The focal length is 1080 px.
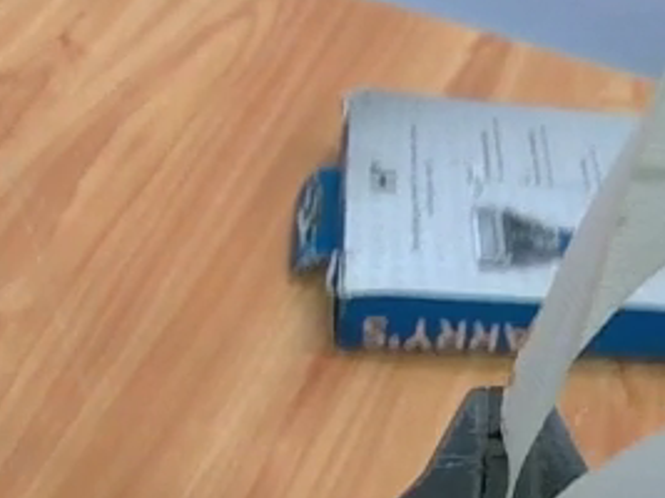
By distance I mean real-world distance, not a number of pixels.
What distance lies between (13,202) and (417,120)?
0.518ft

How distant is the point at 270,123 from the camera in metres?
0.484

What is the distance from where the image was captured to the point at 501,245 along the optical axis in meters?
0.389

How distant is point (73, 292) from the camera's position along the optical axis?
15.96 inches

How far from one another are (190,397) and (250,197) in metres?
0.103

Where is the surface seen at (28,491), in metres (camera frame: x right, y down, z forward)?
(-0.091, 0.074, 0.345)

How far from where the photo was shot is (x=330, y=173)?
433 mm

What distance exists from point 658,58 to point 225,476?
14.37 inches

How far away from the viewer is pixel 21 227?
0.428 meters

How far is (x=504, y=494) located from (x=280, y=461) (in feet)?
0.855

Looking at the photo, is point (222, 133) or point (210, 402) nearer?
point (210, 402)

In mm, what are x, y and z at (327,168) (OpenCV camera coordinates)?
(0, -32, 436)

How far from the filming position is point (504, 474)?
4.26 inches

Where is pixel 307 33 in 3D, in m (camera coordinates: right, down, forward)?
(-0.010, -0.104, 0.536)

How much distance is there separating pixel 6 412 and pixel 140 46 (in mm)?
211

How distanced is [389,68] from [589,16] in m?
0.137

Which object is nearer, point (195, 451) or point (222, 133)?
point (195, 451)

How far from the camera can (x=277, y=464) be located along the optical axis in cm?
35.7

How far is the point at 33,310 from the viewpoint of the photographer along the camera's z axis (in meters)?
0.398

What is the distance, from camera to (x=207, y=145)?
470mm
